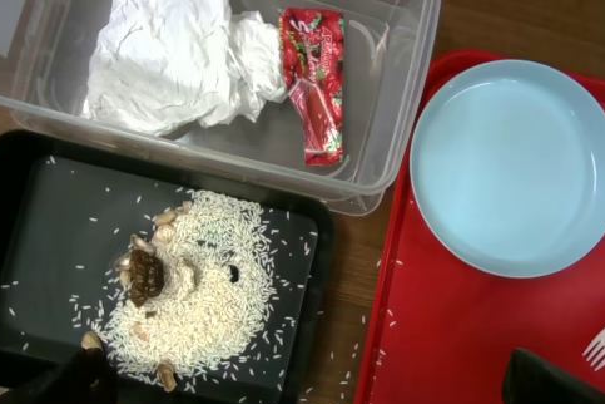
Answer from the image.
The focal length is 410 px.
Question: For alignment with the black tray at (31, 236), what lateral step should the arm take, in cm?
Answer: left 23.1

Question: How far are you from the red wrapper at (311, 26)? Measure from the fingertips. Give it in cm. Number only.
Answer: 31.7

Question: Along the approach direction, how far must the gripper still advance to reach the black tray, in cm? Number only.
Answer: 22.5

